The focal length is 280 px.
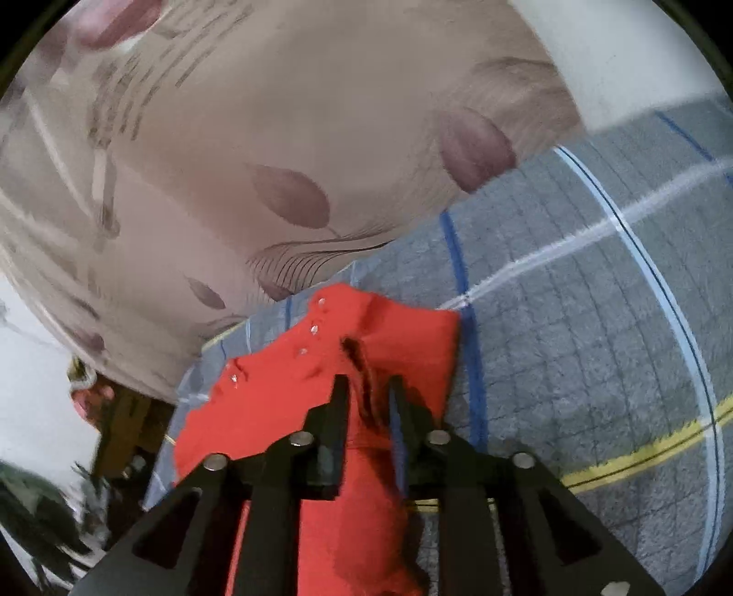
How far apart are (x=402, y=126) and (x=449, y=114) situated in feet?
0.114

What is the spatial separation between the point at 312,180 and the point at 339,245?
2.94 inches

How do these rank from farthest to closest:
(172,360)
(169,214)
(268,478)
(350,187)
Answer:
(172,360), (169,214), (350,187), (268,478)

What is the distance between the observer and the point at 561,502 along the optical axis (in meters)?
0.047

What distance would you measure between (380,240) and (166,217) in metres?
0.246

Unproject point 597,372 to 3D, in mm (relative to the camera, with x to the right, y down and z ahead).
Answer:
(91, 24, 81)

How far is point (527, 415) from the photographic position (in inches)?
3.76

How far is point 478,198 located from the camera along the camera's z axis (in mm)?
176

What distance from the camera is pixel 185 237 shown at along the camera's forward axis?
0.932 feet

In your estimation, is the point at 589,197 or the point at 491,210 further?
the point at 491,210

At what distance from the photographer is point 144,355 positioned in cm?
60.9

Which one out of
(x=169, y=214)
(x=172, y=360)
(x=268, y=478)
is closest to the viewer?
(x=268, y=478)

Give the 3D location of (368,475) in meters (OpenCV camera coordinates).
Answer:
(0.001, 0.074, 0.111)

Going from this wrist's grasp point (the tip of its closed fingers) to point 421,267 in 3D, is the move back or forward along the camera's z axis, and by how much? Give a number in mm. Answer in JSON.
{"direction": "forward", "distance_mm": 64}

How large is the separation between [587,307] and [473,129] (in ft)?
0.470

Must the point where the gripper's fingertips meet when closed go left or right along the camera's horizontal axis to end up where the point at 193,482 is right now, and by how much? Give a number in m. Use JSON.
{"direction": "left", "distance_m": 0.049}

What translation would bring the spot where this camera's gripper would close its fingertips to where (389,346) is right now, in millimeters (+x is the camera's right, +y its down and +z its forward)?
(12, -17, 21)

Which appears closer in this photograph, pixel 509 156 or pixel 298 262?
pixel 509 156

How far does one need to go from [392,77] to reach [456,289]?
0.476 ft

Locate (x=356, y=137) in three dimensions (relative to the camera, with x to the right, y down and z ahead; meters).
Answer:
(-0.007, -0.123, 0.174)

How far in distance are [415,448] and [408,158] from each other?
190 mm

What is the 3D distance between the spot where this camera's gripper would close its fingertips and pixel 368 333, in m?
0.052

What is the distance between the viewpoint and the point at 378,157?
0.187 m

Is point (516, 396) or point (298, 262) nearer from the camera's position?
point (516, 396)

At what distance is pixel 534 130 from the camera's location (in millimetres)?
143

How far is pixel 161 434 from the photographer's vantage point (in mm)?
913

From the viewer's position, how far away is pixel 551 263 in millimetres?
118
